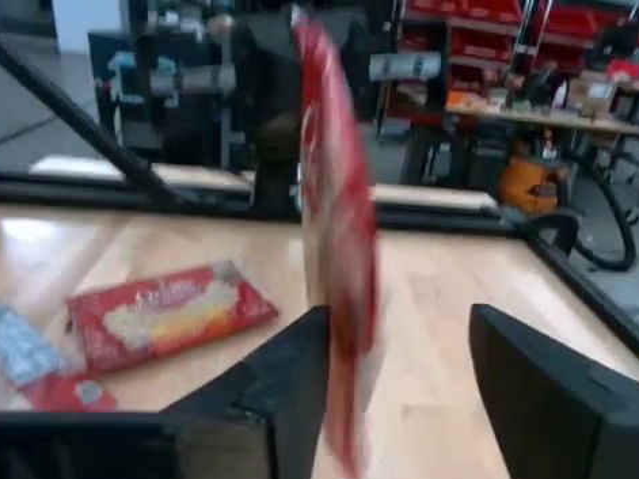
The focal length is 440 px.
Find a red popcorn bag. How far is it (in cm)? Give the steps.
Location: (151, 318)
Opposite edges: (78, 337), (257, 291)
Span in the image = sqrt((257 - 78)^2 + (337 - 291)^2) = 185 px
True span ≈ 14.4 cm
Depth = focal length * true span / span in the image = 440 * 14.4 / 185 = 34.2 cm
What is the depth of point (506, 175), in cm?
285.9
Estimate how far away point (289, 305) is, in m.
0.416
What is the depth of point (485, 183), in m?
2.839
